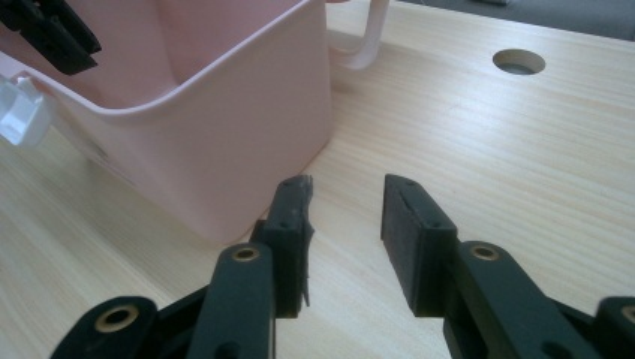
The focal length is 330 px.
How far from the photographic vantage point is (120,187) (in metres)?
0.283

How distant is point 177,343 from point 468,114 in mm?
301

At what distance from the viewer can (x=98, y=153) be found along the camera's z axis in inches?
9.09

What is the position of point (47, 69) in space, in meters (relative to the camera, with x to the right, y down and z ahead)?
(-0.223, -0.091, 0.267)

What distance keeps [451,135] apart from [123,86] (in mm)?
319

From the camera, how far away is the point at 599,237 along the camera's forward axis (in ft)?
0.693

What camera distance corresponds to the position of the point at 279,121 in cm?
21.4

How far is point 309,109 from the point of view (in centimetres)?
23.8

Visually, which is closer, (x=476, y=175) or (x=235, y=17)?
(x=476, y=175)

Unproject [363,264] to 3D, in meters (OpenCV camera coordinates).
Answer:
(0.031, 0.057, 0.218)

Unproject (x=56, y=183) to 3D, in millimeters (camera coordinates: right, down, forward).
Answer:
(-239, 3, 296)

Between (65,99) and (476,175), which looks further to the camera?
(476,175)

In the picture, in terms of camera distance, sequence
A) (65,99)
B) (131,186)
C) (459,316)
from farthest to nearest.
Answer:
1. (131,186)
2. (65,99)
3. (459,316)

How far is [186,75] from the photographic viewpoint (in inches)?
14.38

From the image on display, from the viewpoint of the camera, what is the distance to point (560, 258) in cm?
20.6

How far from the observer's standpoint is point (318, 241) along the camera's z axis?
232mm

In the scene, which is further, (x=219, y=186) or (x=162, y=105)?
(x=219, y=186)

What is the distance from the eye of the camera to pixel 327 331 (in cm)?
19.4

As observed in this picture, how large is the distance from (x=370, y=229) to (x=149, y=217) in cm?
17.5

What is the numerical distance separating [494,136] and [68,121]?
1.046 feet

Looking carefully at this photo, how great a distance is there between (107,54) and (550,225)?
39.3 cm

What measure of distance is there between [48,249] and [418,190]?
0.291 metres

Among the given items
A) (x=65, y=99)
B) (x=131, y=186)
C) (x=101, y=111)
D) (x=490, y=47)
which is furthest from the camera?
(x=490, y=47)
